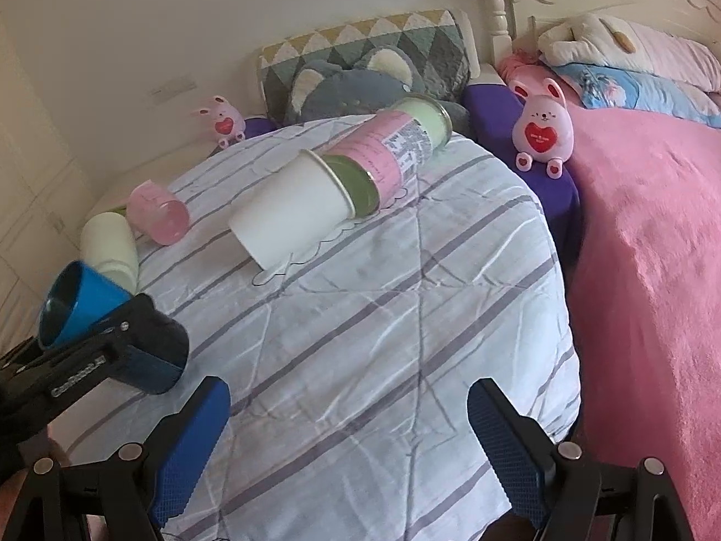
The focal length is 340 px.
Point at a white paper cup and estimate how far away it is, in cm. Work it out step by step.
Location: (302, 203)
Edges: (245, 248), (335, 176)
Apparent size = √((335 - 245)² + (248 - 176)²) = 115 px
True size ≈ 8.7 cm
Distance = focal length · true size / apparent size = 340 · 8.7 / 115 = 25.7 cm
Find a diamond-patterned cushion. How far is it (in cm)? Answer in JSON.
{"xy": [428, 36], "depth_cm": 77.8}
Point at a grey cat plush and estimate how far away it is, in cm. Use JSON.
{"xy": [326, 90], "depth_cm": 83.1}
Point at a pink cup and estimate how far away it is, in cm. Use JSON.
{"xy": [154, 211], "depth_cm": 32.8}
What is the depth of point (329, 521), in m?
0.145
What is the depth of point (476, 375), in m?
0.176
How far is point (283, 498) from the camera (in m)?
0.157
